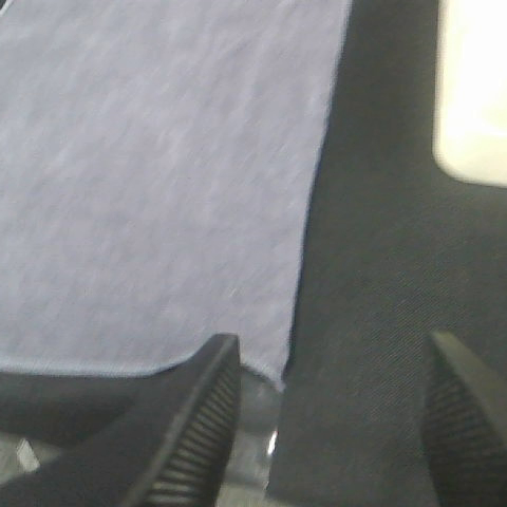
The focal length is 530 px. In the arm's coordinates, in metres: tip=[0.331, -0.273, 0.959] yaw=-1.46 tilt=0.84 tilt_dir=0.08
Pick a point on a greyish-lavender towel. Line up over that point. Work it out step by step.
Greyish-lavender towel: pixel (158, 124)
Where the gripper would land: (309, 458)
Error right in the image ≈ -0.129 m
Error up in the image ≈ 0.265 m
Image right, in the arm's axes = (cos(yaw), sin(yaw)) = (cos(-1.46), sin(-1.46)) = (0.111, -0.994)
Image up, in the arm's axes = (-sin(yaw), cos(yaw)) = (0.994, 0.111)
Move = error right · image right + error up · image up = -0.129 · (0.111, -0.994) + 0.265 · (0.994, 0.111) = (0.249, 0.158) m
Goal = tip + move = (0.331, -0.273) + (0.249, 0.158) = (0.580, -0.115) m
Distance to move = √(0.249² + 0.158²) = 0.295 m
Lined up before the move (within 0.02 m)? 0.295 ≥ 0.02, so no
